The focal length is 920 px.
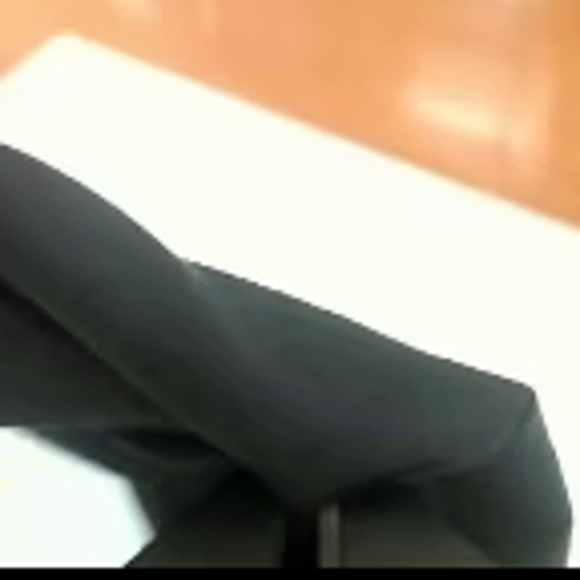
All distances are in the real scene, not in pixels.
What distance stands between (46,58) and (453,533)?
1019 mm

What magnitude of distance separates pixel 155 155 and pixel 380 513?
841 mm

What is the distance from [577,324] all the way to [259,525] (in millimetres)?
689

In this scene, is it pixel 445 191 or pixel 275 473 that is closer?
pixel 275 473

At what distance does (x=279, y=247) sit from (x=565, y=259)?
0.261m

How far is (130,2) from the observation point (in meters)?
1.110

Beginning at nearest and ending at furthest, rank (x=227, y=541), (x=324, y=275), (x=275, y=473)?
(x=227, y=541) < (x=275, y=473) < (x=324, y=275)

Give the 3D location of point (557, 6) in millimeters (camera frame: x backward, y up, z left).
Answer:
(-1031, 319, -300)

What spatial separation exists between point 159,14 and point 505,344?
592 mm

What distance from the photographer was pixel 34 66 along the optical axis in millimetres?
1059

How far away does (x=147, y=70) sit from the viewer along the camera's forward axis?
1035 millimetres

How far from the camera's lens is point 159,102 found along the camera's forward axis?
1004 millimetres

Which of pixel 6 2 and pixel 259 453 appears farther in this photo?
pixel 6 2

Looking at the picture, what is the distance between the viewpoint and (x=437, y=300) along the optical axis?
2.674ft

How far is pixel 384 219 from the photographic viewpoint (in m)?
0.876

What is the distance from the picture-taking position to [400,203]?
2.909 ft

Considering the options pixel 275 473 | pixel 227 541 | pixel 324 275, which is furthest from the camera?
pixel 324 275

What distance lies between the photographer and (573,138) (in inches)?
35.91

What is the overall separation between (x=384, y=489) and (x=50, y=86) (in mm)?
959

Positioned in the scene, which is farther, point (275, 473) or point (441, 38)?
point (441, 38)

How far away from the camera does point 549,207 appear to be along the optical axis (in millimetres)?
866

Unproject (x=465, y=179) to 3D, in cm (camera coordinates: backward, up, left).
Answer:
(-89.6, 10.8, -17.0)

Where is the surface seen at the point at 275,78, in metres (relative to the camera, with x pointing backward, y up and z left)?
(-1.007, 0.232, 0.015)
